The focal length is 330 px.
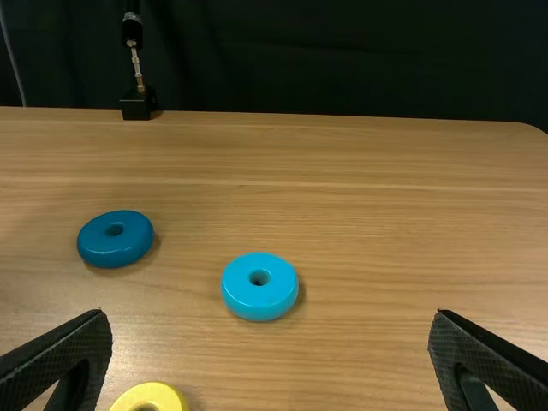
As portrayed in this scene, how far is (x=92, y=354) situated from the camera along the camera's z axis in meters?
0.086

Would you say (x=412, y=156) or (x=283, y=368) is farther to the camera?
(x=412, y=156)

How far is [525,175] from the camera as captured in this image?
17.59 inches

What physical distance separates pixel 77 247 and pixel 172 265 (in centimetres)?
8.6

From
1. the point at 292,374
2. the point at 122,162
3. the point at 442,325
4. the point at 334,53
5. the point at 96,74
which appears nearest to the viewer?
the point at 442,325

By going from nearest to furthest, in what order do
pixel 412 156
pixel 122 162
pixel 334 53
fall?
pixel 122 162 < pixel 412 156 < pixel 334 53

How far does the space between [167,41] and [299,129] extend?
0.337 m

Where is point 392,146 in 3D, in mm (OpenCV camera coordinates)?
(189, -92, 505)

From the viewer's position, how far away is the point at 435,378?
0.739 feet

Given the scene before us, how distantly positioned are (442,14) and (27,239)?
2.309 ft

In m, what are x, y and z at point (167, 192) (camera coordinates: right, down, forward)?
(-0.120, -0.018, 0.396)

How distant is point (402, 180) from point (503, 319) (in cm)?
20.8

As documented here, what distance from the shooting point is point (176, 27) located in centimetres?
63.6

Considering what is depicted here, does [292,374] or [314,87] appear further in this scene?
[314,87]

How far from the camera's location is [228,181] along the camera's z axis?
1.367ft

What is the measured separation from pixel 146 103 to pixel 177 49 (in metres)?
0.175

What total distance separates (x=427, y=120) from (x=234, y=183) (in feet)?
1.299

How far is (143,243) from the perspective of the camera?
304 millimetres

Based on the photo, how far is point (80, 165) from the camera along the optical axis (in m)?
0.442

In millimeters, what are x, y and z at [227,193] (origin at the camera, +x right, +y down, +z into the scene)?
(-49, -15, 396)

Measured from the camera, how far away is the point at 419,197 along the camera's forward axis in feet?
1.310

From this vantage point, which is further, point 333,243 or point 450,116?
point 450,116

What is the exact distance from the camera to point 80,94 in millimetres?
718
